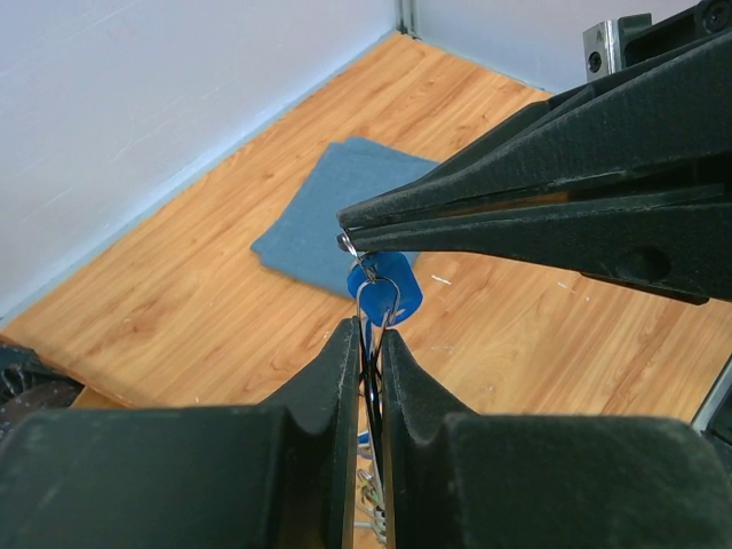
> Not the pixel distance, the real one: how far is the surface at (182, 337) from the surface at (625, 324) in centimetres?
About 52.6 centimetres, straight-line.
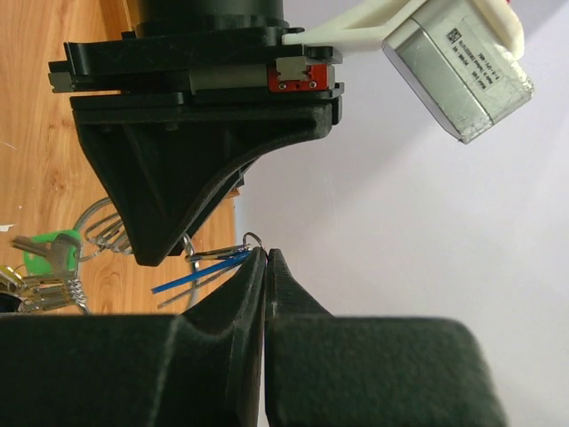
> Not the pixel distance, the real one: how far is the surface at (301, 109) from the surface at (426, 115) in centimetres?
About 72.3 centimetres, straight-line.
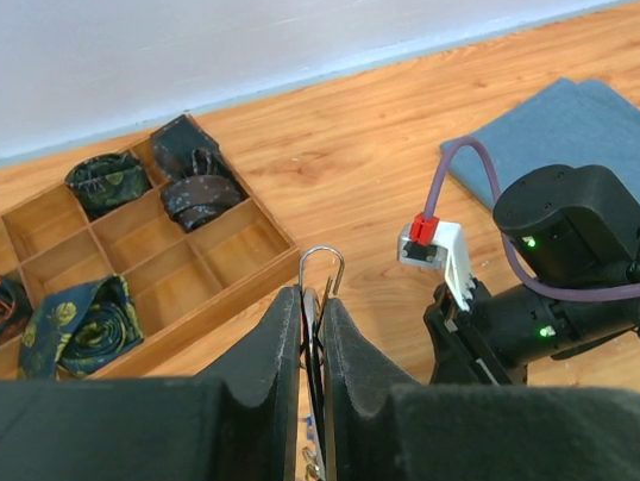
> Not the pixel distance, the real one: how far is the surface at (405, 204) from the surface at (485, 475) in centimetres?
About 53.9 centimetres, straight-line.
